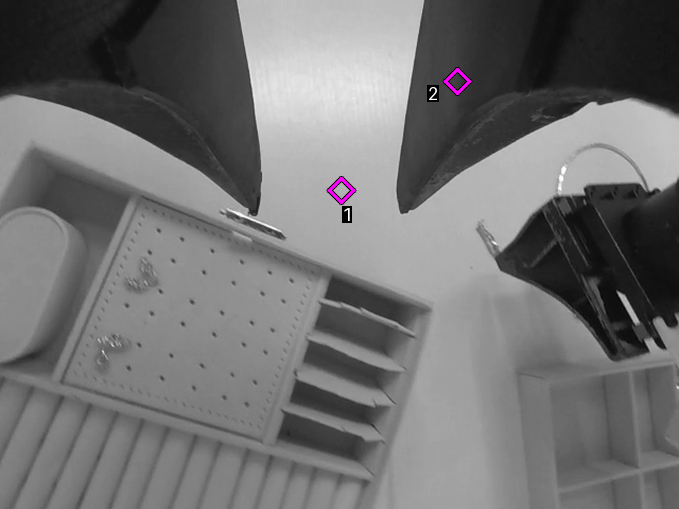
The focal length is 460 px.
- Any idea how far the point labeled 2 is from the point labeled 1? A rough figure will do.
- 26 cm.
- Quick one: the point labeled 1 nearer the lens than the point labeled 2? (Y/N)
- N.
